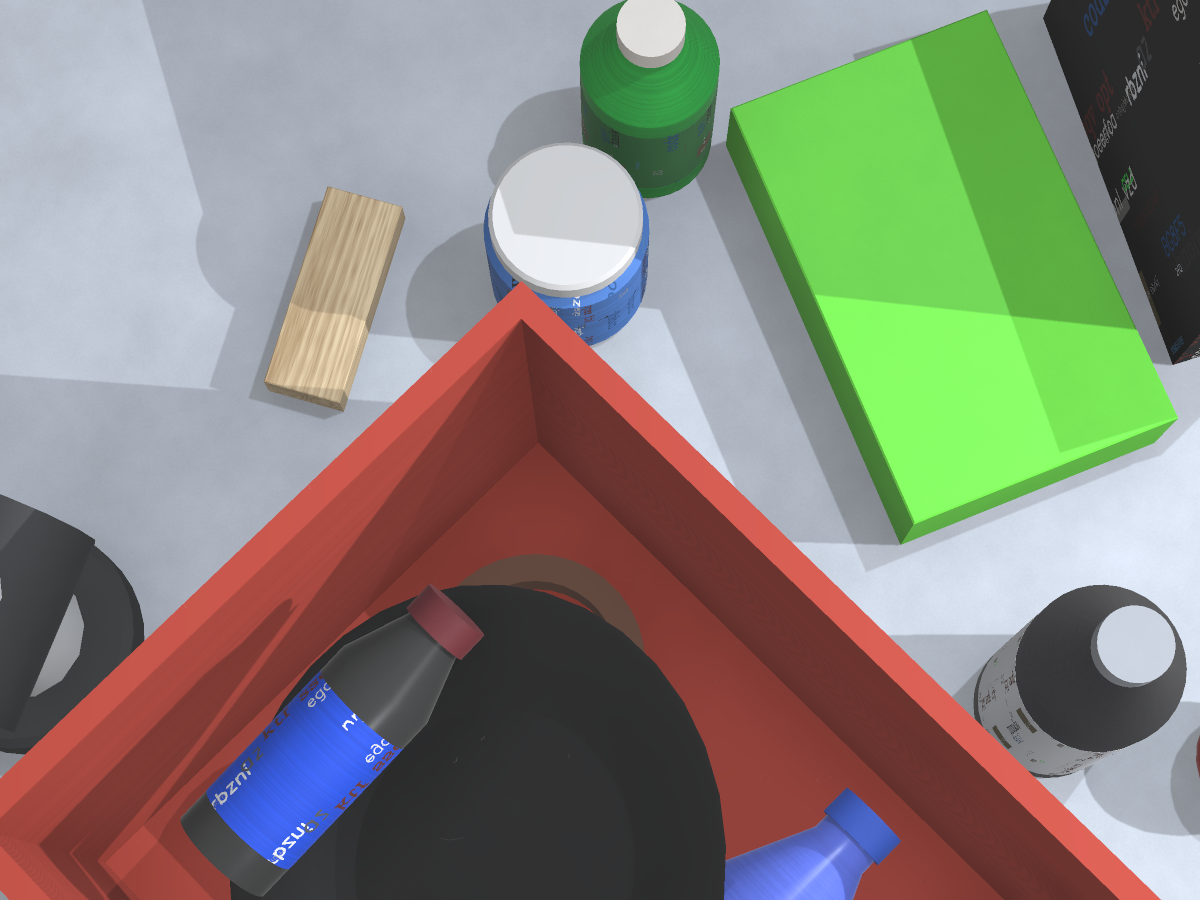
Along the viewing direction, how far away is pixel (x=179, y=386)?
1.171 m

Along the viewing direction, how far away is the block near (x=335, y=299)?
1.160 m

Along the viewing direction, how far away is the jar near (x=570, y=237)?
1.086 m

